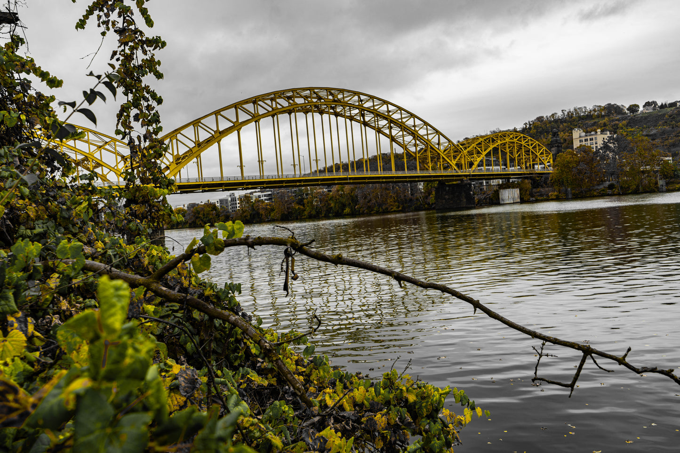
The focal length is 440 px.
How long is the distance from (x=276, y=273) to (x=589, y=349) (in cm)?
1581

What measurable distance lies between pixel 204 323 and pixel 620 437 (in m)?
3.69

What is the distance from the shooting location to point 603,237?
18.8 metres

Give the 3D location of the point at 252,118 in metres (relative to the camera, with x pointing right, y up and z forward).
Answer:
(-11.02, 13.49, 54.84)

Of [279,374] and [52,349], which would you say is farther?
[279,374]

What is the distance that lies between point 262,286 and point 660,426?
11313mm

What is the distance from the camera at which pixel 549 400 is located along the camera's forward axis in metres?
4.65

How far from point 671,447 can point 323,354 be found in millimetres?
4193

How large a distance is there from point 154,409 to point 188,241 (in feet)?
137

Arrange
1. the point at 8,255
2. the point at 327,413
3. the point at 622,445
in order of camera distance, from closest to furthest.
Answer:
the point at 8,255 → the point at 327,413 → the point at 622,445

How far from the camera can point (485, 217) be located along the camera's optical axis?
42.0m

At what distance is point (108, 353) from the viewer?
1.73 ft

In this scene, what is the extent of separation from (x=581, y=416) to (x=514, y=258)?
11449mm

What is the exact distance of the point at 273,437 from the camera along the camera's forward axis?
1.74m

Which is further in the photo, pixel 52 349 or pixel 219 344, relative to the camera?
pixel 219 344

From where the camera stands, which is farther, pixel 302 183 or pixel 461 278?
pixel 302 183

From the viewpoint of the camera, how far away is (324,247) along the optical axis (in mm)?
24938

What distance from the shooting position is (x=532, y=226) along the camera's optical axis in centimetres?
2681

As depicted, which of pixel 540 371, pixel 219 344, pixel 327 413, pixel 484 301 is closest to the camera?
pixel 327 413

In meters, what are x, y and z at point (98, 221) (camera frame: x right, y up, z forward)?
(-2.21, 0.04, 4.02)

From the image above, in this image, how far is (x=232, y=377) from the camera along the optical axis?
2.25 metres

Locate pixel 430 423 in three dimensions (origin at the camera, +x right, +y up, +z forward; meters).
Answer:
(0.56, -1.22, 2.72)

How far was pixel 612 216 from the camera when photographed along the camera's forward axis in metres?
28.9
